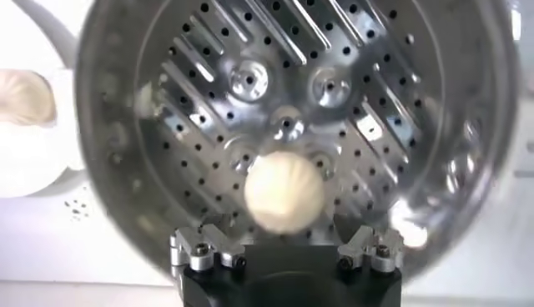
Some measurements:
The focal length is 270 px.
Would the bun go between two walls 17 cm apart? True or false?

True.

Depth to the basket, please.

About 24.6 cm.

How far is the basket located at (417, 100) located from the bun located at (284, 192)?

About 14.7 cm.

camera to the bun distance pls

About 23.1 cm.

